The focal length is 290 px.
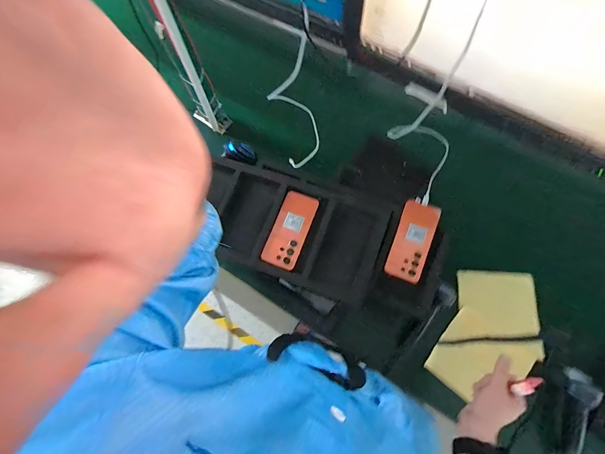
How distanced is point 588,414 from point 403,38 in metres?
0.799

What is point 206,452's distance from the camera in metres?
0.220

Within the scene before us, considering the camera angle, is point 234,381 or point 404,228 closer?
point 234,381

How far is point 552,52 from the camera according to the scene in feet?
1.056

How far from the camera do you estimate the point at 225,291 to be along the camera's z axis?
0.836 metres

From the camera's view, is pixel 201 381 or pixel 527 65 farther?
pixel 527 65

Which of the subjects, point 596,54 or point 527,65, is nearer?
point 596,54

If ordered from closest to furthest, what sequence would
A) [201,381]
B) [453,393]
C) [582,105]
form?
[201,381], [582,105], [453,393]

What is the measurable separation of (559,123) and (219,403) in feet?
1.588

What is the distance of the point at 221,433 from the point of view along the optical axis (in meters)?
0.238

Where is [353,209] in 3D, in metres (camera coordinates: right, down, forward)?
(0.116, -0.039, 0.658)

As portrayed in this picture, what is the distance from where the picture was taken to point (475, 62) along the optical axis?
0.364 metres

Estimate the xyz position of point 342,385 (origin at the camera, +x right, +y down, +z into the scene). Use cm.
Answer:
(6.1, 23.9, 44.0)

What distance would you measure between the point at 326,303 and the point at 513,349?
482 millimetres

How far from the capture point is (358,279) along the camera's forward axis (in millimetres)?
643

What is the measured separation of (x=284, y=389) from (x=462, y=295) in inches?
25.20

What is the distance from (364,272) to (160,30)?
0.677 m

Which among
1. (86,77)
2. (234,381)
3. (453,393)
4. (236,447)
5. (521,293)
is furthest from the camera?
(521,293)

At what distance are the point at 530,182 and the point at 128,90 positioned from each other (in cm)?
81.6

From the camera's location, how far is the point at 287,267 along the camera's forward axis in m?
0.633

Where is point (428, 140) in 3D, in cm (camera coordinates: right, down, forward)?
(28.9, -19.7, 66.8)

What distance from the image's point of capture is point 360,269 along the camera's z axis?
64.3 centimetres

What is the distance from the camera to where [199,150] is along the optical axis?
0.134 m
